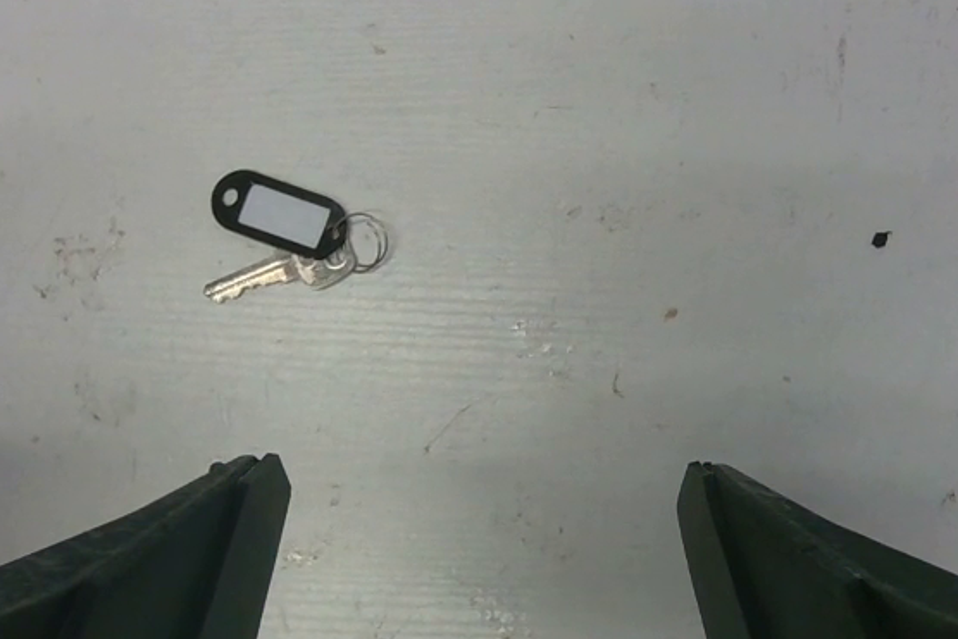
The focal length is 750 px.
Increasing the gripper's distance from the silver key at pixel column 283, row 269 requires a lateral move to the right.
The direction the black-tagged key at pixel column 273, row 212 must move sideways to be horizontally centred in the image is right.
